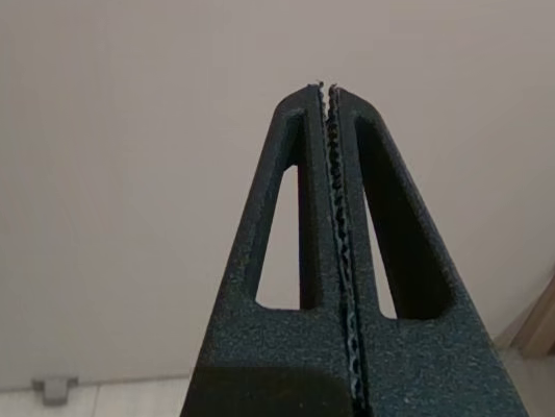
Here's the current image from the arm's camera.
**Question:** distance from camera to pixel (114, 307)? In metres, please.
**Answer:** The camera is 0.751 metres from pixel (114, 307).

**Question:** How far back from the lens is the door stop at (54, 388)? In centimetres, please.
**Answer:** Maybe 80.1 centimetres.

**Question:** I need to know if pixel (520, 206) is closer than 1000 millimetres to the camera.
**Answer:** Yes

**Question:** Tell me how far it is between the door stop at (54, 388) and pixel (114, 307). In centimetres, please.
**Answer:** Somewhere around 14.0 centimetres.

